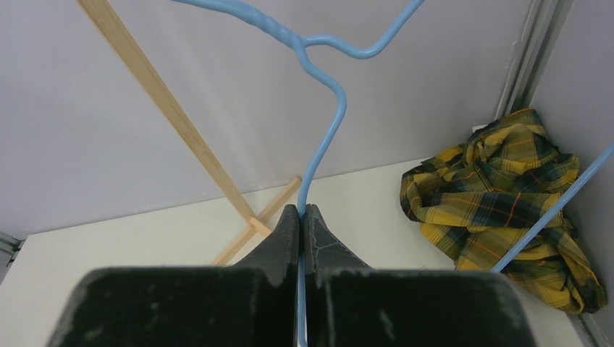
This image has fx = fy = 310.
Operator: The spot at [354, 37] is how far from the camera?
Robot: ~452 mm
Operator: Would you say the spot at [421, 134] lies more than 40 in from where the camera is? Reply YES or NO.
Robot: NO
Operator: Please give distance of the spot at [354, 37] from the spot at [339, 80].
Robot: ~72 mm
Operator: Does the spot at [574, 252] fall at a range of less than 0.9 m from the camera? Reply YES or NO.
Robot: YES
